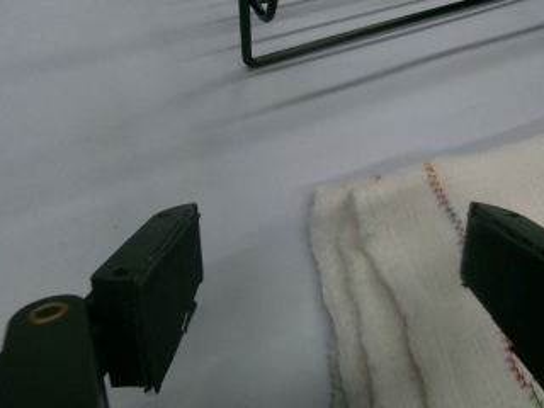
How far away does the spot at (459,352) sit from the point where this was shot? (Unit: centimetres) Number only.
10.5
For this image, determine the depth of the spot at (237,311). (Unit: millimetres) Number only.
124
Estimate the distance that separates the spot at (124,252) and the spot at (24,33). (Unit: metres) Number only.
0.150
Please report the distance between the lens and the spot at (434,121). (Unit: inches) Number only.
6.4
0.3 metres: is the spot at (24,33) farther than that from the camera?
No.
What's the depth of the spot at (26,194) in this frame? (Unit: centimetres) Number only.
13.7
